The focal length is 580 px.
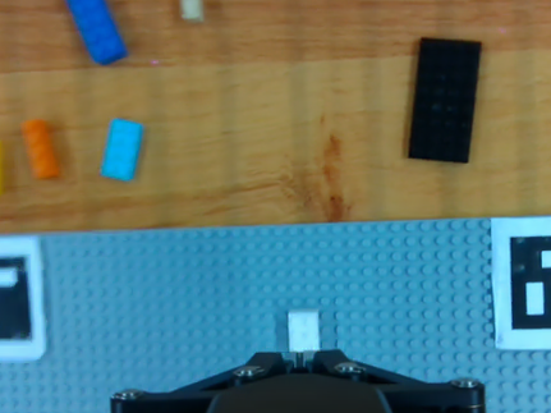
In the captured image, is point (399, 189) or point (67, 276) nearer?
point (399, 189)

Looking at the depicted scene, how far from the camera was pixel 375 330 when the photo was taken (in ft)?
1.04

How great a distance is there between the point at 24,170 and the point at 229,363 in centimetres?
15.9

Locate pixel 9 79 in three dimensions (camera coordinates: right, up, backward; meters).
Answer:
(-0.149, 0.071, -0.334)

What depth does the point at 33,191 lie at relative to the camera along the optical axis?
33.6cm

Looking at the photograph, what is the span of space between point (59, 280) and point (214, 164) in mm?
110

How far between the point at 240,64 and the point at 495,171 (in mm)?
150

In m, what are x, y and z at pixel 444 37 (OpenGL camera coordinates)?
(0.090, 0.090, -0.306)

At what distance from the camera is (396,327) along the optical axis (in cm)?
31.3

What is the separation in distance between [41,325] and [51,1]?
181 mm

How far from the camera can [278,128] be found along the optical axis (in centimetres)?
31.9

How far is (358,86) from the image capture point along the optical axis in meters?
0.31

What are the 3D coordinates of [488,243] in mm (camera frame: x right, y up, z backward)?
(115, -20, -307)

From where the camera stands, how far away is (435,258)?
0.31m

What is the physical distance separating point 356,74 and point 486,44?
7.0 centimetres

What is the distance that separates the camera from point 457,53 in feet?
0.99

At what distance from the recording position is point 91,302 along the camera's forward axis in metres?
0.33

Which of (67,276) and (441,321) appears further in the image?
(67,276)

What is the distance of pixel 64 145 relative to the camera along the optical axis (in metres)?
0.33

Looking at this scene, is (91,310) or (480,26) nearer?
(480,26)
